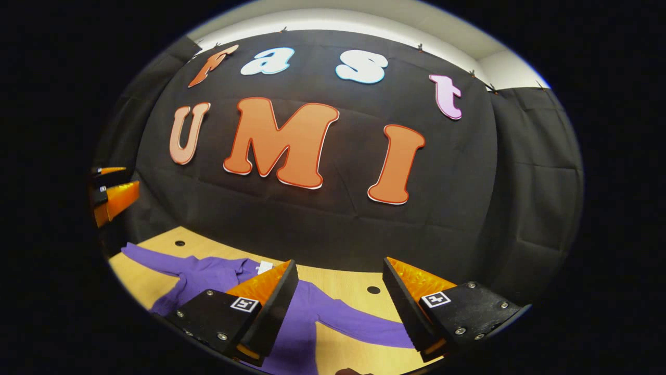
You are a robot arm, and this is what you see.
1. how far is the white tag at pixel (264, 266) from the table at pixel (343, 284) in real life
[a] 318 mm [b] 92 mm [c] 139 mm [d] 210 mm
a
2. Measure how far the surface at (394, 161) and the garment at pixel (218, 273) are from each other.
[a] 352 mm [b] 751 mm
b
3. depth of the white tag at pixel (264, 266)
[a] 3181 mm [b] 556 mm [c] 1779 mm [d] 995 mm
b
4. How much distance lies between the surface at (293, 235) and the surface at (355, 94), point to point?
[a] 1258 mm [b] 620 mm
b
5. Tell me the distance between the camera and the garment at pixel (218, 273).
[a] 56 mm [b] 398 mm [c] 208 mm [d] 108 mm
b
6. How far is the surface at (345, 217) to the surface at (382, 233)?
[a] 273 mm [b] 439 mm [c] 706 mm [d] 169 mm
d
7. Estimate depth: the table at pixel (343, 284).
[a] 2041 mm [b] 1071 mm [c] 562 mm
c
8. In this image, which is closer: the surface at (382, 233) or the surface at (355, 94)?
[a] the surface at (355, 94) [b] the surface at (382, 233)
a
